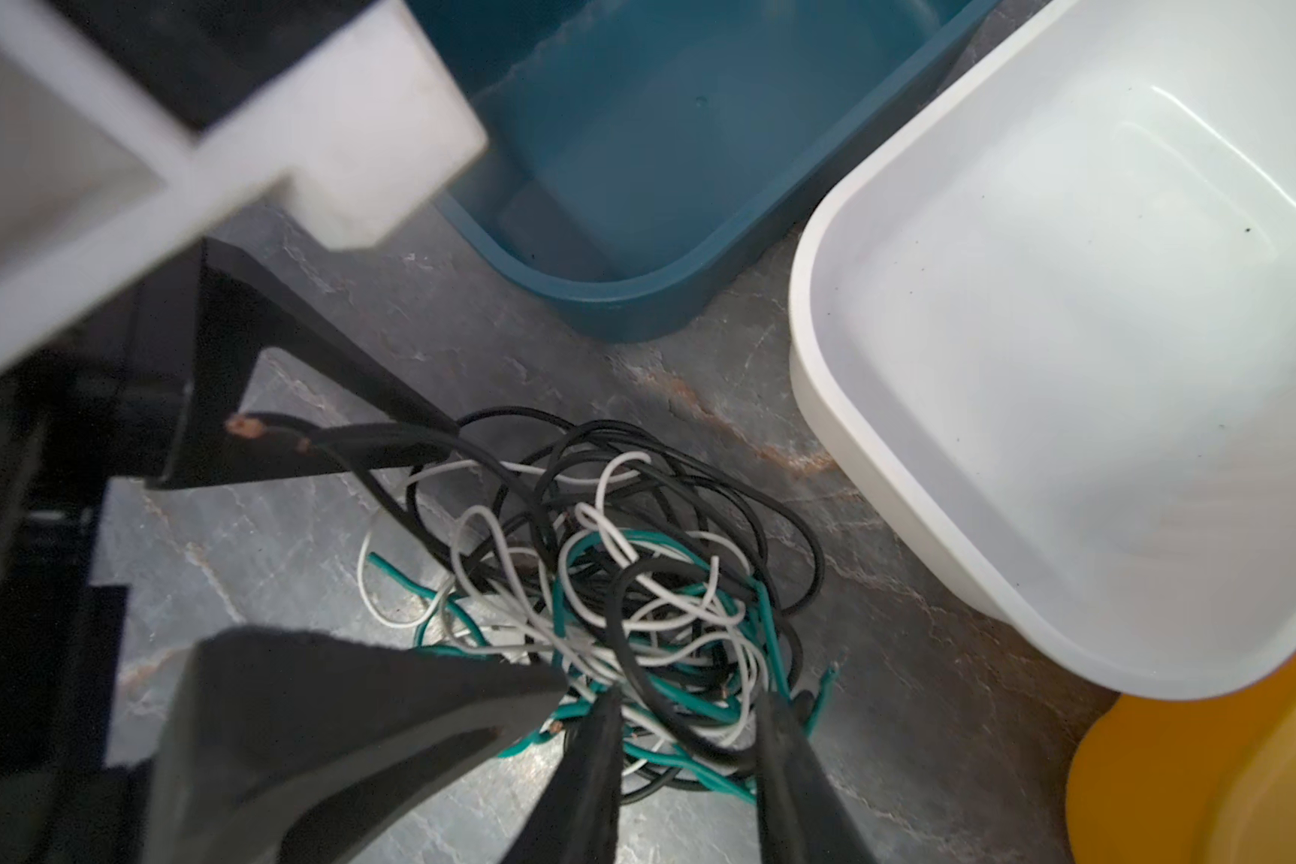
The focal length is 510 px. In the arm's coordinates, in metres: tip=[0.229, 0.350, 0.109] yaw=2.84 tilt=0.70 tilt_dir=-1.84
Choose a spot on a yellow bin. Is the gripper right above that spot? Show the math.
Yellow bin: at (1237, 796)
Where the gripper would land: (685, 661)
Offset right in the image: about 0.131 m
Offset up in the image: about -0.024 m
Image right, in the arm's axes = (cos(yaw), sin(yaw)) = (cos(2.84), sin(2.84)) = (-0.955, 0.297)
Image up, in the arm's axes = (-sin(yaw), cos(yaw)) = (-0.297, -0.955)
Move = offset right * image right + offset up * image up = 0.131 * (-0.955, 0.297) + (-0.024) * (-0.297, -0.955) = (-0.118, 0.062) m
Target = tip + move = (0.229, 0.350) + (-0.118, 0.062) = (0.111, 0.412) m
Distance to move = sqrt((-0.118)^2 + 0.062^2) = 0.133 m
Lined up (within 0.02 m)? 0.133 >= 0.02, so no
